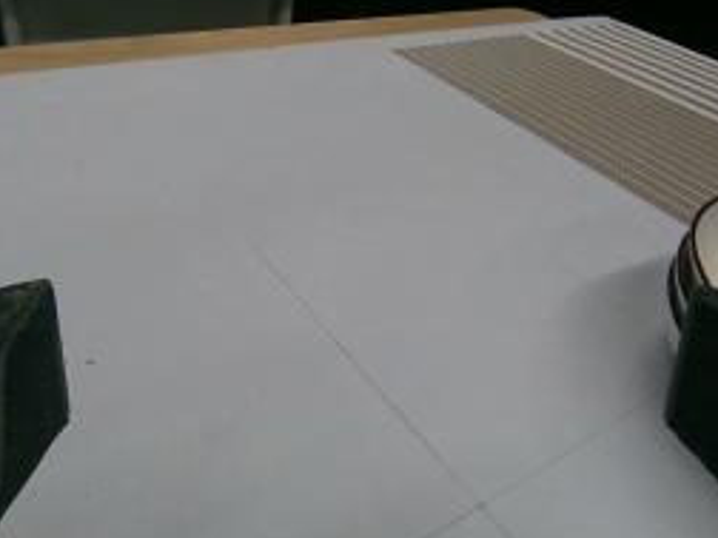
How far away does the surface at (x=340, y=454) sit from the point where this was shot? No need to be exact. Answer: about 186 millimeters
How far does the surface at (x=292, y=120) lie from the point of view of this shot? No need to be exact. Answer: about 358 millimeters
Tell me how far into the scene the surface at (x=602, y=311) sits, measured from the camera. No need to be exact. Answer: about 265 millimeters
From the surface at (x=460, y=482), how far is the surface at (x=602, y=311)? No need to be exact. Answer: about 115 millimeters
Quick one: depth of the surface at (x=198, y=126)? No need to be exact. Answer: about 334 millimeters
